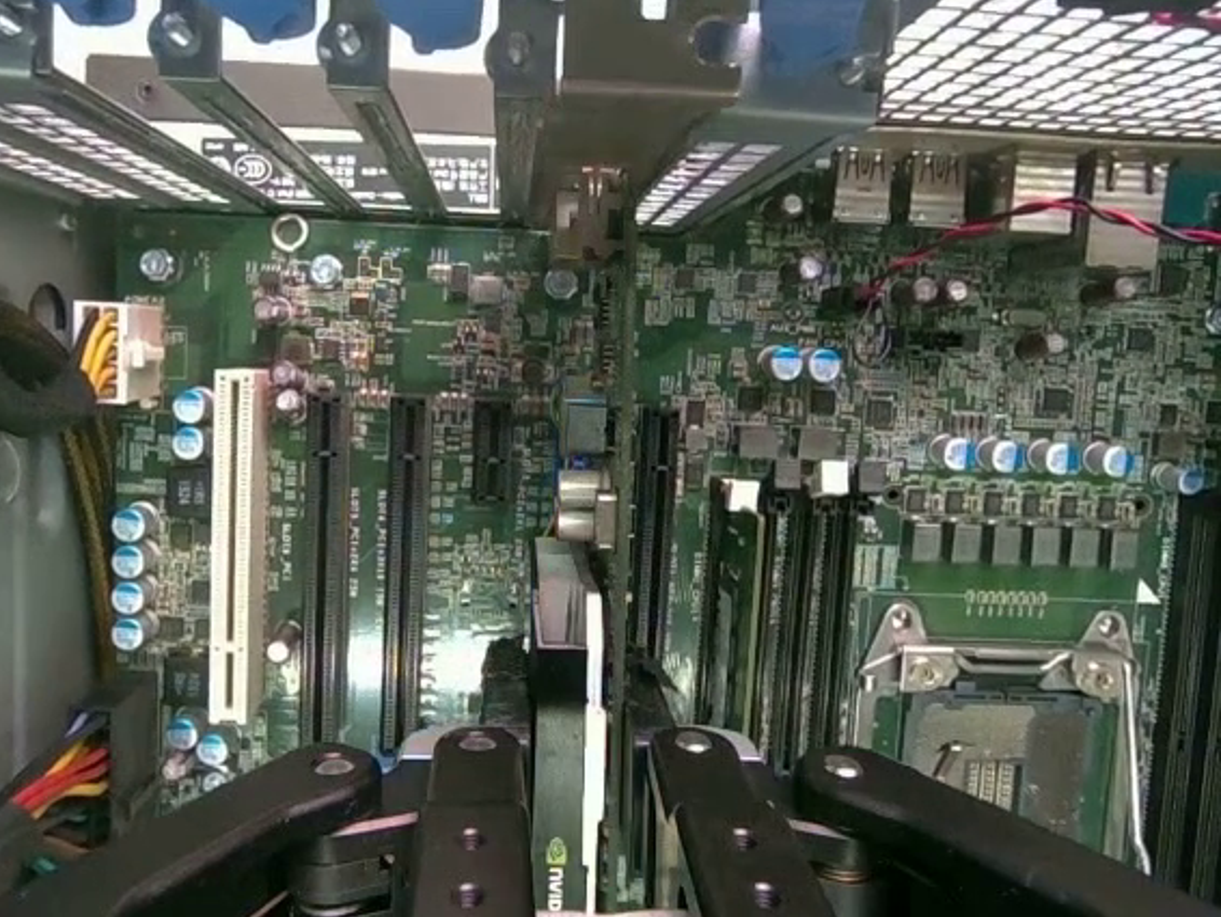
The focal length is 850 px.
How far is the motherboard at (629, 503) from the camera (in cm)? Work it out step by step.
True span: about 27.5 cm
Opposite edges: (116, 475), (1176, 534)
Span in the image = sqrt((1176 - 116)^2 + (534 - 475)^2) = 1062 px
Distance from the camera = focal length * true span / span in the image = 850 * 27.5 / 1062 = 22.0 cm
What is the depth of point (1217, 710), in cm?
22.3
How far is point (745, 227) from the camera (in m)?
0.21
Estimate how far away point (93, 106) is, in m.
0.12
